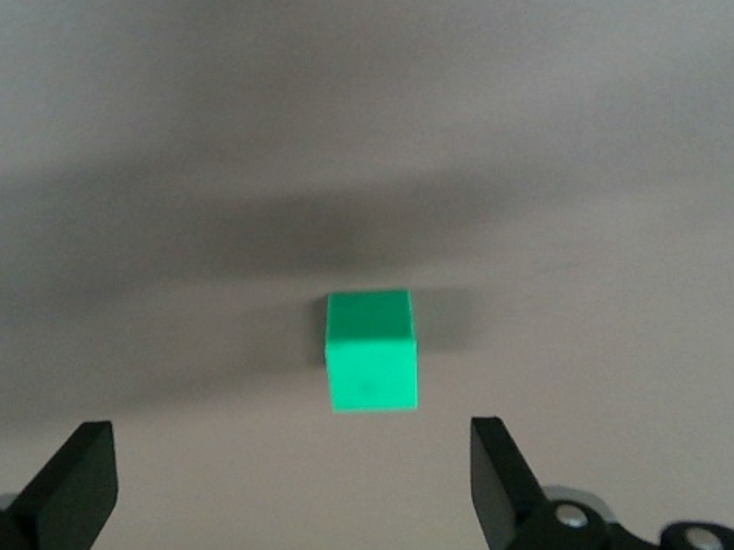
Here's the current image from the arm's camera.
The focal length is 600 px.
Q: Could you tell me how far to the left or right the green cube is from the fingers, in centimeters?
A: 2.6 centimeters to the right
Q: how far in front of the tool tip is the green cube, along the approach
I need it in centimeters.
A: 7.7 centimeters
